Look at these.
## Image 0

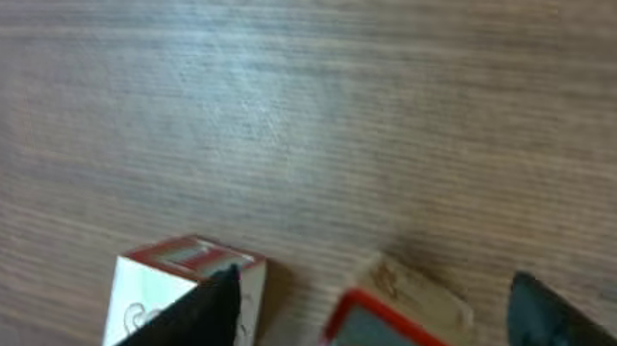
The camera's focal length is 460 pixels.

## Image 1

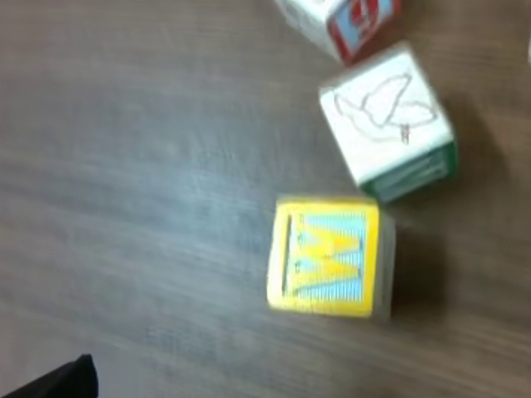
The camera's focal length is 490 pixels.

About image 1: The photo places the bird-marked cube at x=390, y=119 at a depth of fourteen centimetres.
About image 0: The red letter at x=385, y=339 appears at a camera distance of ten centimetres.
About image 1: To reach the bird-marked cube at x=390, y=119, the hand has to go right.
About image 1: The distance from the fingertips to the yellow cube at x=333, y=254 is four centimetres.
